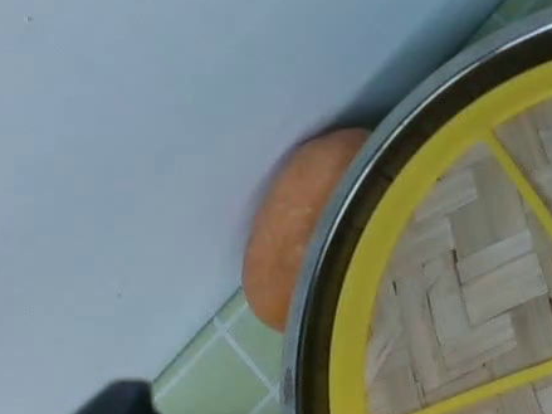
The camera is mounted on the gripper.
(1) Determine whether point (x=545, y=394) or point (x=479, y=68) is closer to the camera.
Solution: Point (x=545, y=394).
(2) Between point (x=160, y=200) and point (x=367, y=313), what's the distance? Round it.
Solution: Somewhere around 4 inches.
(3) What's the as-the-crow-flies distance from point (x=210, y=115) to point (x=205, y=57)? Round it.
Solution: About 1 inch.
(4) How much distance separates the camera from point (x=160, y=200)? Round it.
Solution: Estimated at 17 inches.
